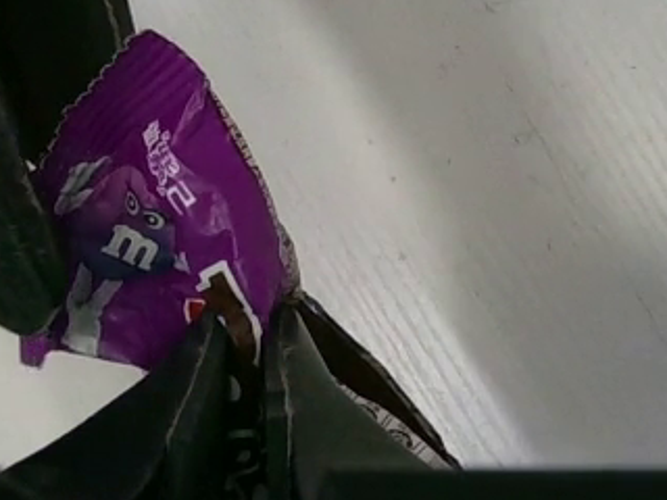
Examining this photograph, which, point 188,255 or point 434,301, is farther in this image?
point 434,301

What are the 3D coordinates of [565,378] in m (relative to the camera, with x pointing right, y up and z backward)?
(0.065, -0.036, -0.233)

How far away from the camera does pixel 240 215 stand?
0.411 feet

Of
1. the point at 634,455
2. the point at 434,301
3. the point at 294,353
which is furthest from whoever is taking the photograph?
the point at 434,301

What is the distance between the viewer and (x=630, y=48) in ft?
0.75

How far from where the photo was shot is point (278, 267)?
0.422 ft

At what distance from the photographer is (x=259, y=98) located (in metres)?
0.27

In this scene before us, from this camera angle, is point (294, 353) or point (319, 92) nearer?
point (294, 353)

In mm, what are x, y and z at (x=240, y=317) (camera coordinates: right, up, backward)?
(-14, -10, -125)

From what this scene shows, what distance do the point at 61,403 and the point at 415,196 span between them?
0.15 meters

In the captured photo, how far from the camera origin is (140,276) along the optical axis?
0.13m

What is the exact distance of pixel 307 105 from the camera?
262mm

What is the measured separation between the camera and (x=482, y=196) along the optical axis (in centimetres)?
24.2

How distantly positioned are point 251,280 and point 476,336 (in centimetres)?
13.0

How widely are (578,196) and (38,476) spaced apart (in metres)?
0.19

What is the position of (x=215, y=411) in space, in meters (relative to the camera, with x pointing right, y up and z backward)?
(-0.016, -0.022, -0.113)

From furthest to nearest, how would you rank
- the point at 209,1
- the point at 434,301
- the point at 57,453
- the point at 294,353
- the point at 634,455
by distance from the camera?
the point at 209,1, the point at 434,301, the point at 634,455, the point at 294,353, the point at 57,453

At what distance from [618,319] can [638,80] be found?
0.217ft

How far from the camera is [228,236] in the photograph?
12.4 centimetres

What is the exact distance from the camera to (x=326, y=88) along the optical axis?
26.0cm

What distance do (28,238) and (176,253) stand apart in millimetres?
23

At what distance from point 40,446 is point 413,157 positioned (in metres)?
0.18

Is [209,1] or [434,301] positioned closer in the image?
[434,301]
